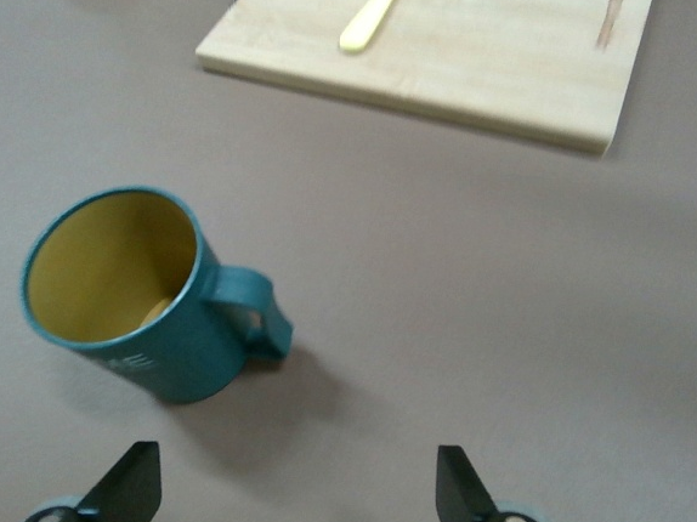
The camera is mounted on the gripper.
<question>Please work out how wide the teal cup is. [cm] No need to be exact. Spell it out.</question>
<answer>Seven centimetres.</answer>
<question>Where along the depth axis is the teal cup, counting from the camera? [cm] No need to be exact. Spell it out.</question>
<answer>Twenty-six centimetres.</answer>
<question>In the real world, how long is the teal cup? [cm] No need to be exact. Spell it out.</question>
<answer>Twelve centimetres.</answer>
